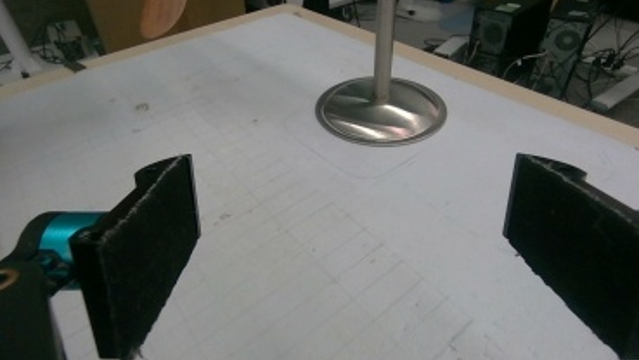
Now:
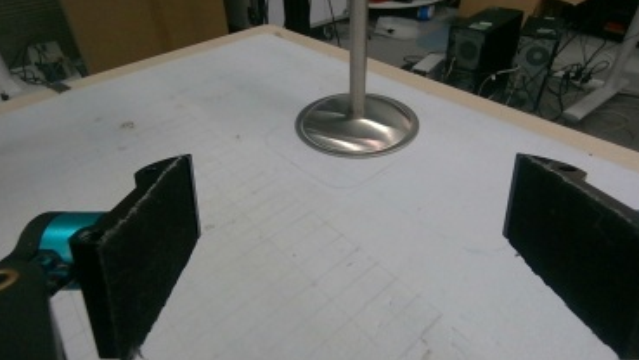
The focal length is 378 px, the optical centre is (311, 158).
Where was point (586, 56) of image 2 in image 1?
[620, 41]
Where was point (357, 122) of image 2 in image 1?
[381, 108]
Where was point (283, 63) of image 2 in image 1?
[302, 44]
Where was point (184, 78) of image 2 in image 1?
[200, 59]
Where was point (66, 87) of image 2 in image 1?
[82, 66]
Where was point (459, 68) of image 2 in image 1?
[483, 52]
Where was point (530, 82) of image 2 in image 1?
[558, 67]
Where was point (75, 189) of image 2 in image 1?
[89, 172]
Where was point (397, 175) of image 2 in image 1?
[423, 166]
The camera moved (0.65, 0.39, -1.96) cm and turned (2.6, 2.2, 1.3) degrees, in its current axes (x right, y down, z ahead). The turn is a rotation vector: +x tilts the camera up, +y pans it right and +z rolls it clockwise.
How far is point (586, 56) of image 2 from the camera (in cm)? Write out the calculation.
In image 1: (620, 41)
Lens distortion: small
Without the rotation = (620, 41) rotated by (-2.6, -2.2, -1.3) degrees = (590, 56)
Shift in x = 590 - 586 = 4 px, too small to triangulate
Depth ≈ 211.8 cm
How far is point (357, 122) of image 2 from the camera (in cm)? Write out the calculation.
In image 1: (381, 108)
Lens distortion: small
Without the rotation = (381, 108) rotated by (-2.6, -2.2, -1.3) degrees = (365, 124)
Shift in x = 365 - 357 = 8 px, too small to triangulate
Depth ≈ 44.7 cm
